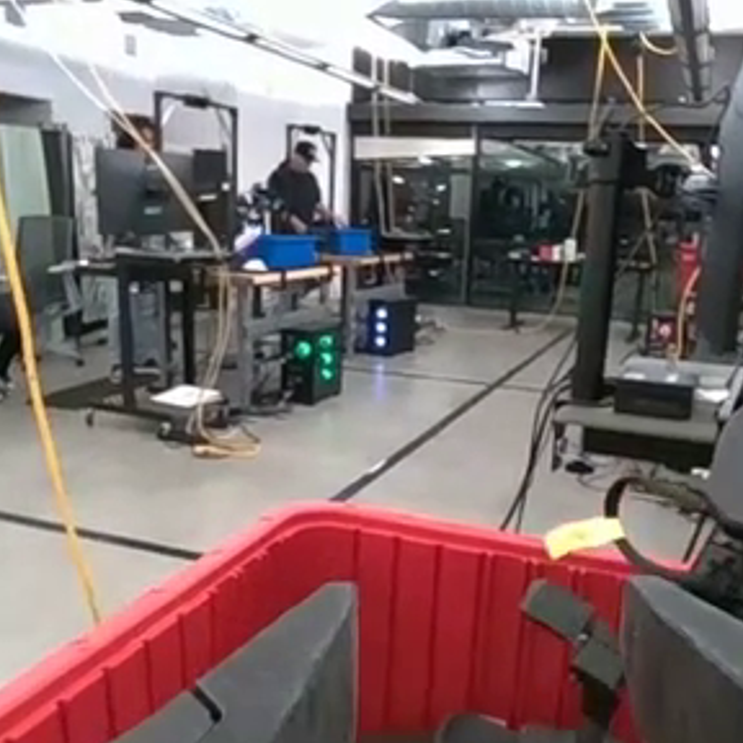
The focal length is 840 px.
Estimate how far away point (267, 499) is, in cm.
335.9
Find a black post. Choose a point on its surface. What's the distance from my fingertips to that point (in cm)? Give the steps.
Where the fingertips would meet: pixel (486, 605), depth ≈ 11.0 cm
Black post: pixel (604, 179), depth ≈ 117.0 cm
Ahead = object depth - fingertip depth = 117.0 - 11.0 = 106.0 cm
Right of the fingertips ≈ 26.5 cm
Down from the fingertips ≈ -41.3 cm
Straight-line distance = sqrt(ahead^2 + right^2 + down^2) = sqrt(106.0^2 + 26.5^2 + (-41.3)^2) = 116.8 cm
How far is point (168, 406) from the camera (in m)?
4.08
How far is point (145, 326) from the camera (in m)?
4.53
